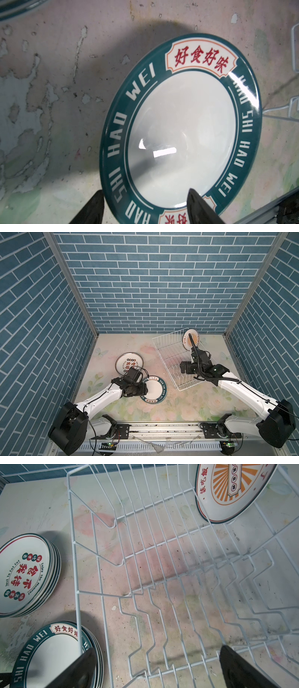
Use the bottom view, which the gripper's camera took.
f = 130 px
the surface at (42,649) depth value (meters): 0.269
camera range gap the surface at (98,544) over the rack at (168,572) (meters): 0.070
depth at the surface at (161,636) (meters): 0.250
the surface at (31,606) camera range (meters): 0.294
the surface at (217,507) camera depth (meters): 0.260
